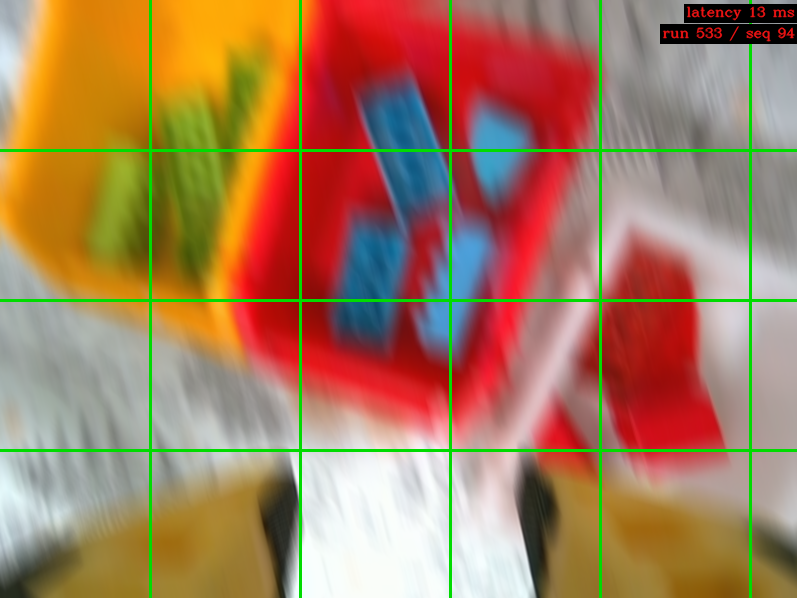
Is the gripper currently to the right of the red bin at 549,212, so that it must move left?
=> Nope.
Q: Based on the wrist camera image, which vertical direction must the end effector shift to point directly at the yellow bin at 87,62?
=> Up, in the image.
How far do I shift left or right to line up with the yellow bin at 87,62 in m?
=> Something like 0.151 m left.
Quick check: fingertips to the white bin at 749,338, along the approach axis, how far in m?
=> 0.153 m along the approach axis.
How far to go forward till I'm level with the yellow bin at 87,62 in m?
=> Around 0.190 m to go.
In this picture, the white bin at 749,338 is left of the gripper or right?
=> I'm going with right.
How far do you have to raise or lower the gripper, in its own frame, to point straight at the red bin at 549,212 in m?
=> Roughly 0.022 m up.
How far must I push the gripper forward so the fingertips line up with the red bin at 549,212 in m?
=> About 0.118 m.
